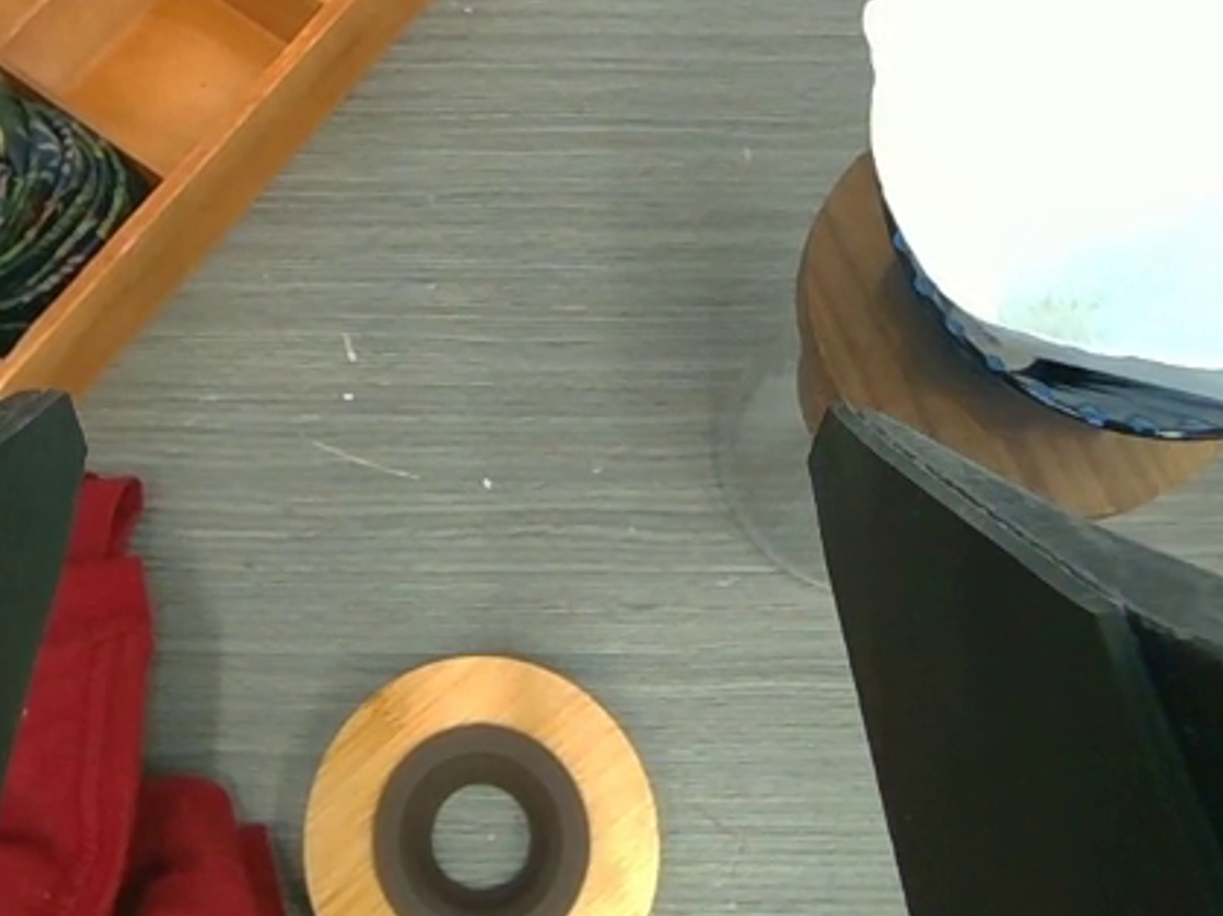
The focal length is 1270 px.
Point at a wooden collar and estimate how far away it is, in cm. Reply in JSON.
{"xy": [929, 377], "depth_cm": 27.5}
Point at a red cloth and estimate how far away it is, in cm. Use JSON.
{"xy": [97, 800], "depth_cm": 34.0}
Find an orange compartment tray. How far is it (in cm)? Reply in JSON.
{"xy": [156, 13], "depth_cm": 48.8}
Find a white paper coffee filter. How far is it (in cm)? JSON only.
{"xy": [1192, 144], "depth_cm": 21.4}
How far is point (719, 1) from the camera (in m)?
0.49
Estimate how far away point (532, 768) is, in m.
0.36
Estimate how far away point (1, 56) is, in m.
0.43
